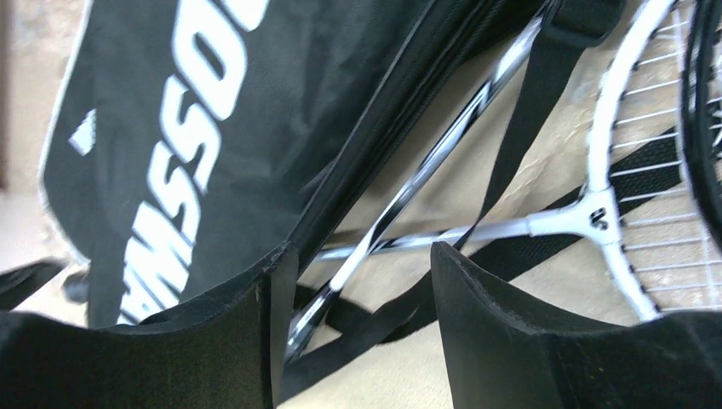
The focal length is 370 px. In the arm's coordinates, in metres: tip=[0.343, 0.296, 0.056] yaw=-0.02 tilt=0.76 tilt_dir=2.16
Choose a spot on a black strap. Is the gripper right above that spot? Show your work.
Black strap: pixel (580, 20)
Going straight down, the gripper lands at: (389, 230)
Offset right in the picture ≈ 0.065 m
Offset up in the picture ≈ 0.081 m
Picture right, in the arm's axes = (cos(yaw), sin(yaw)) = (cos(-0.02), sin(-0.02)) = (1.000, -0.020)
Picture up, in the arm's axes = (-sin(yaw), cos(yaw)) = (0.020, 1.000)
Move = offset right · picture right + offset up · picture up = 0.065 · (1.000, -0.020) + 0.081 · (0.020, 1.000) = (0.067, 0.080) m
Target = tip + move = (0.343, 0.296) + (0.067, 0.080) = (0.410, 0.376) m
Distance to move = √(0.067² + 0.080²) = 0.104 m
Lined up (within 0.02 m)? 0.104 ≥ 0.02, so no
